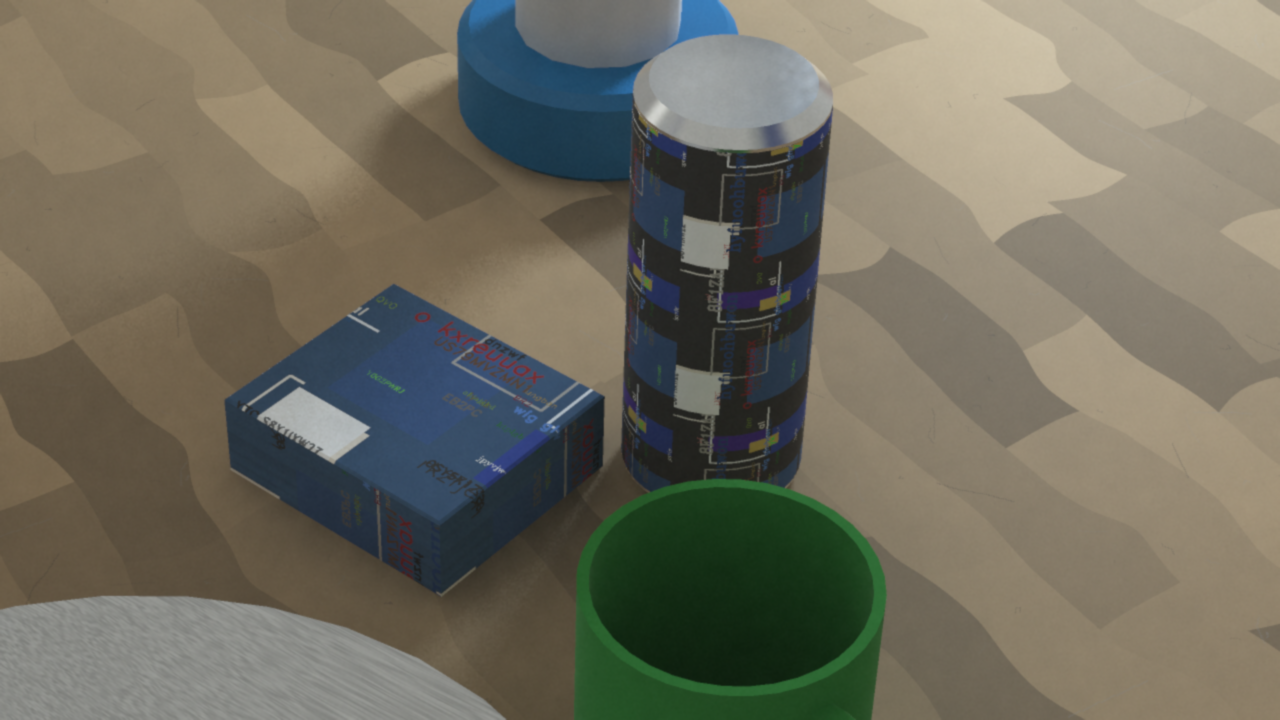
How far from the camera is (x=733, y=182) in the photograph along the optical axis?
679mm

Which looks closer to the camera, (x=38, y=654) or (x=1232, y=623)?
(x=38, y=654)

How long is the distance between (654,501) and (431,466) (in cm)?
10.1

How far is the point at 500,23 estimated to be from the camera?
0.89 metres

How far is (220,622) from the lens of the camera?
689mm

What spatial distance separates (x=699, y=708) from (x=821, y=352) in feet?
0.77

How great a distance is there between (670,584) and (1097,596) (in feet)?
0.45

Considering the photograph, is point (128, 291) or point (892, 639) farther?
point (128, 291)

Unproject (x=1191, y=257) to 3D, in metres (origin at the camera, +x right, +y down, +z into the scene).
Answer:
(0.181, -0.034, 0.861)

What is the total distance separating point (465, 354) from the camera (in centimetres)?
76.6

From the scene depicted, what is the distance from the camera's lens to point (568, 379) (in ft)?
2.49

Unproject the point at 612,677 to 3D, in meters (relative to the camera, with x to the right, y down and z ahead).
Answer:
(-0.006, 0.074, 0.611)

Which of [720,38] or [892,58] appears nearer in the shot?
[720,38]

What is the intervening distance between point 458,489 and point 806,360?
10.5 cm

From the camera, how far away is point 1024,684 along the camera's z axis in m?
0.71

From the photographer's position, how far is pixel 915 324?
82.9 centimetres

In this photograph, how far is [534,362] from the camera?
76.4 cm

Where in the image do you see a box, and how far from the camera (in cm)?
(416, 436), 73.7 cm
